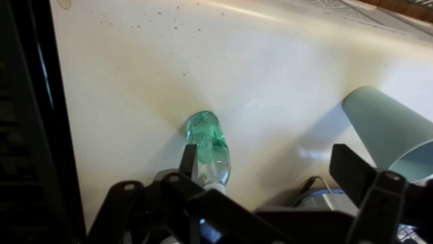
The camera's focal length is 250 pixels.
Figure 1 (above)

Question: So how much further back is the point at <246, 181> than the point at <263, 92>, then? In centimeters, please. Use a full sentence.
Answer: The additional distance from the camera to the point at <246, 181>, beyond the point at <263, 92>, is 13.5 cm.

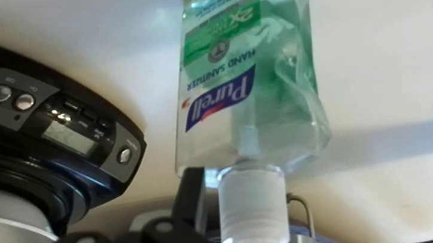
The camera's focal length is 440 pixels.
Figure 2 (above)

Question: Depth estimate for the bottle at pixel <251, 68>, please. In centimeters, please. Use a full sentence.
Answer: The bottle at pixel <251, 68> appears at a camera distance of 18.1 cm.

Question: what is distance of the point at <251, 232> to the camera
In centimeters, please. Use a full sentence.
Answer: Measured from the camera, the point at <251, 232> is 16.2 cm away.

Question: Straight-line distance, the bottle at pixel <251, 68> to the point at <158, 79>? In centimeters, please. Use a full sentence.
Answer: A straight line from the bottle at pixel <251, 68> to the point at <158, 79> would be 13.6 cm long.

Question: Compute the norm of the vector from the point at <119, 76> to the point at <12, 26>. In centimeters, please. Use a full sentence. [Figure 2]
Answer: Measured point to point, the point at <119, 76> and the point at <12, 26> are 7.0 cm apart.

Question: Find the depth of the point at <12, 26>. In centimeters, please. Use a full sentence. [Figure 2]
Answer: The camera is separated from the point at <12, 26> by 26.6 cm.

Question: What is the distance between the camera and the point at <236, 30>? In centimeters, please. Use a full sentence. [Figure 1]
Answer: The estimated depth of the point at <236, 30> from the camera is 28.3 cm.

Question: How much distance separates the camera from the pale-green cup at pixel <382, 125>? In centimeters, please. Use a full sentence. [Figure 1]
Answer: In camera coordinates, the pale-green cup at pixel <382, 125> has a depth of 31.1 cm.

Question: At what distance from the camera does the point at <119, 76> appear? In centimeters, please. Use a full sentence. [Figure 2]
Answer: Measured from the camera, the point at <119, 76> is 30.4 cm away.

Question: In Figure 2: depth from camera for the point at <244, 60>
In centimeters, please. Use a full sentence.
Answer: The estimated depth of the point at <244, 60> from the camera is 18.5 cm.

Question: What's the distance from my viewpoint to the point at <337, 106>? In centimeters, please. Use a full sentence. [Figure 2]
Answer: Along the camera's viewing axis, the point at <337, 106> is 33.2 cm out.

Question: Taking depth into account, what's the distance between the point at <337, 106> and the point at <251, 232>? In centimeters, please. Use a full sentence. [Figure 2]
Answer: Measured in 3D, the distance from the point at <337, 106> to the point at <251, 232> is 19.4 cm.

